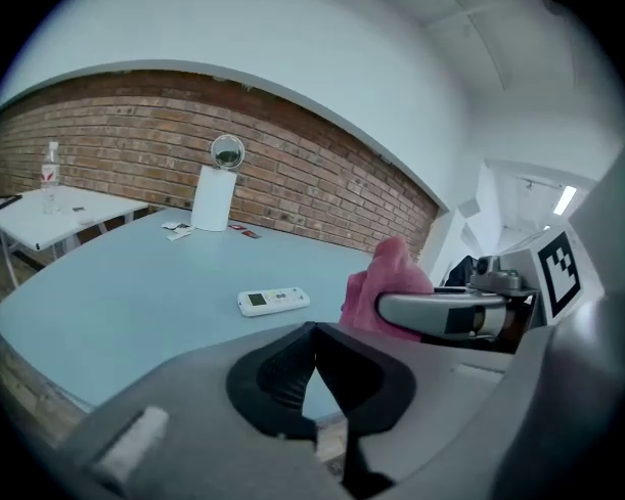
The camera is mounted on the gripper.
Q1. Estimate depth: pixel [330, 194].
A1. ~85.9 cm

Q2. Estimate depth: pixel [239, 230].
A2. ~59.0 cm

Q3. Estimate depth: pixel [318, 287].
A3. ~38.1 cm

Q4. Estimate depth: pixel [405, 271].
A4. ~12.4 cm

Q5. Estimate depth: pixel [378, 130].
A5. ~68.4 cm

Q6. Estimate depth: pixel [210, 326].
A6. ~17.3 cm

